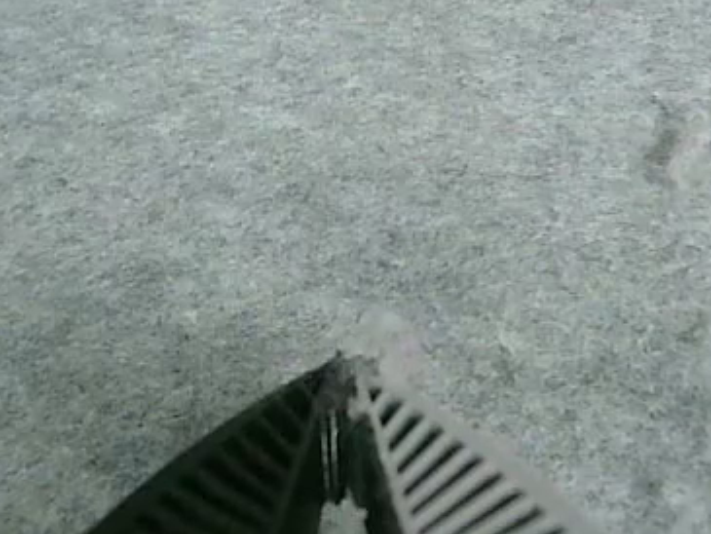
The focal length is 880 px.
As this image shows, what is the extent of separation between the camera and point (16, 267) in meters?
0.27

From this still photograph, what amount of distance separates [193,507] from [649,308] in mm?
169

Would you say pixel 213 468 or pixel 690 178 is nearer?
pixel 213 468

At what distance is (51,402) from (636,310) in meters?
0.16

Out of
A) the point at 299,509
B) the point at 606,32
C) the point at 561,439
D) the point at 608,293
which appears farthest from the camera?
the point at 606,32

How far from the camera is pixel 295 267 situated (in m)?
0.26

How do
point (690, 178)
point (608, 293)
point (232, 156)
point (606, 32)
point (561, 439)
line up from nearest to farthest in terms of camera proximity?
1. point (561, 439)
2. point (608, 293)
3. point (690, 178)
4. point (232, 156)
5. point (606, 32)

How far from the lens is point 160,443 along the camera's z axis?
22.5 cm

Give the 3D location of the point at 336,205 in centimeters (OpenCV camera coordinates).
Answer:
(-0.6, -1.9, 27.5)

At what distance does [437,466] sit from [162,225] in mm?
186

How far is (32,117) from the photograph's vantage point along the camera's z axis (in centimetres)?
31.4

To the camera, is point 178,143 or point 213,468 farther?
point 178,143

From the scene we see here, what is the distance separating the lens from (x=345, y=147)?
0.29 meters

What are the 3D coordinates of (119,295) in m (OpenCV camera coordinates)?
(-0.068, 0.008, 0.258)

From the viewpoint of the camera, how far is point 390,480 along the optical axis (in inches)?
4.14

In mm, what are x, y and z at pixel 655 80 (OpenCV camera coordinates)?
(105, -65, 302)

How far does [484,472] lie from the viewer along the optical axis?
10.5cm

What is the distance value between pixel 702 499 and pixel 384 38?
0.21 m

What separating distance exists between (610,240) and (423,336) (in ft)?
0.21

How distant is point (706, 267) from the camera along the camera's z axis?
0.24m

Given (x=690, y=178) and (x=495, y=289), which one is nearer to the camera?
(x=495, y=289)

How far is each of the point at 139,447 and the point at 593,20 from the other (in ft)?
0.74

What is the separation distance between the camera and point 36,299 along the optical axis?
25.9 cm
